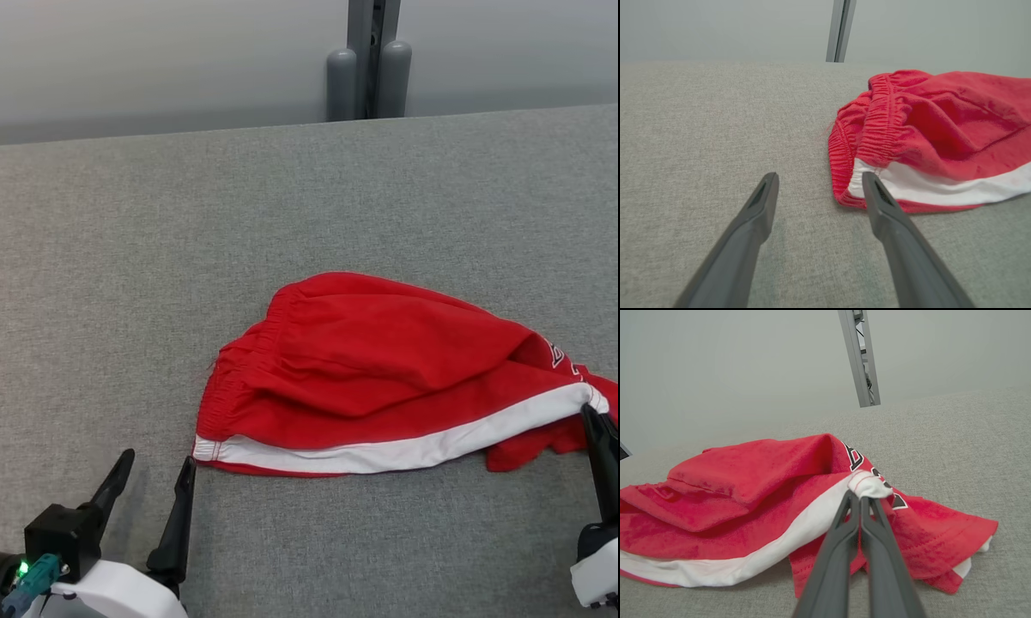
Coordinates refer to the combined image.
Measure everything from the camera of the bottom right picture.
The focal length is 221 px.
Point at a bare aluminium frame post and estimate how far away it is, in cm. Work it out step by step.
Location: (857, 349)
Opposite edges: (847, 351), (872, 347)
Size in the image = √((872 - 847)² + (351 - 347)²) = 25 px
True size ≈ 6.7 cm
Distance = focal length × true size / size in the image = 221 × 6.7 / 25 = 59.2 cm
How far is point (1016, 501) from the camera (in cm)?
16.7
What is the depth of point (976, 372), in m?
0.603
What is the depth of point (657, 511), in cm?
17.7
